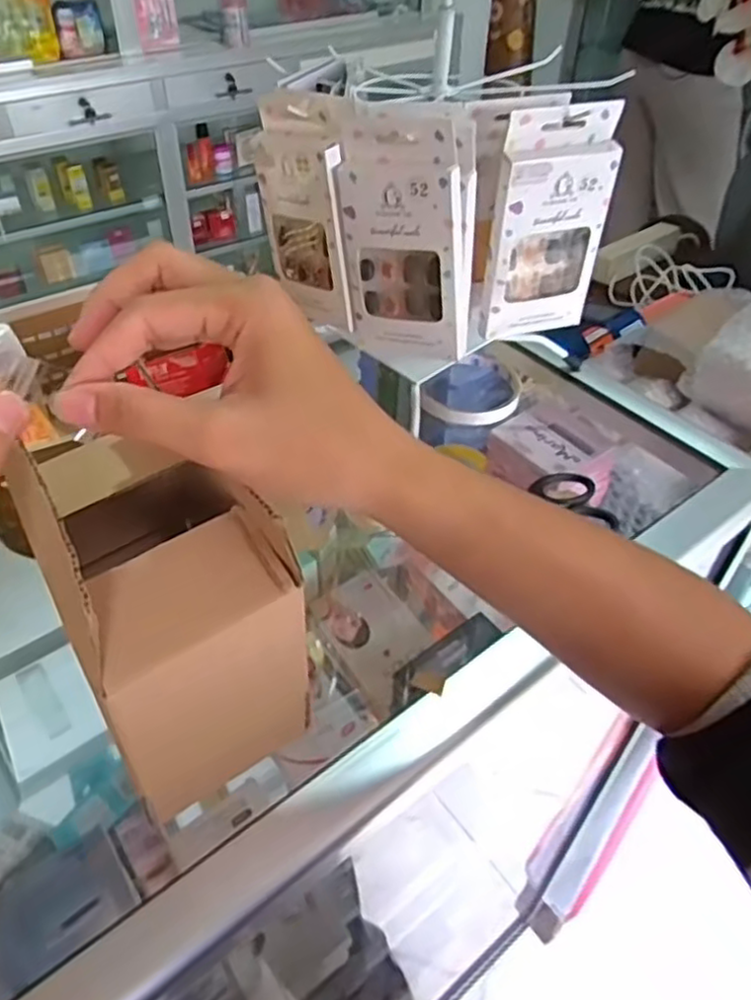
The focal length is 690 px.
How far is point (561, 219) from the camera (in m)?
0.41
